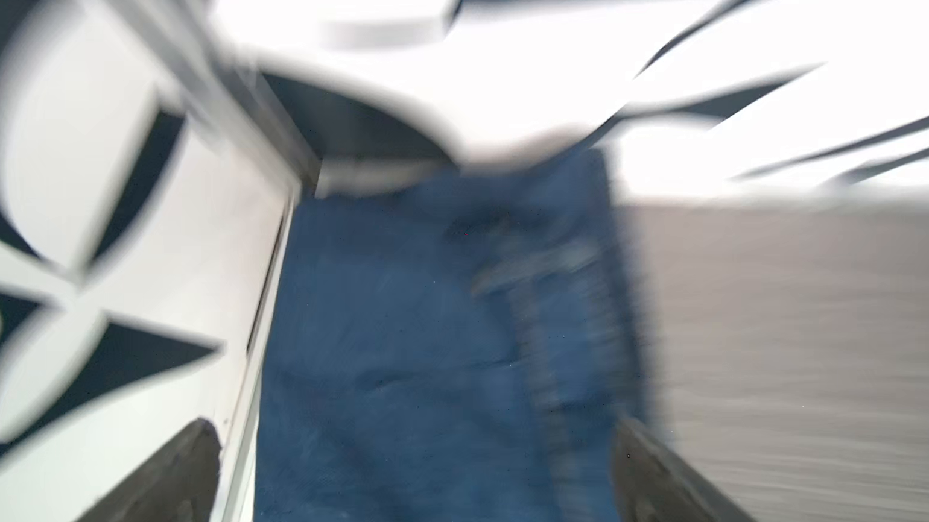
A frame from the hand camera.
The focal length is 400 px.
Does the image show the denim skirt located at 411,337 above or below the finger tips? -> above
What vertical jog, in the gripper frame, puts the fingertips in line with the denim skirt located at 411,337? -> 71 mm down
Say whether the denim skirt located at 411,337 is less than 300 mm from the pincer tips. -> yes
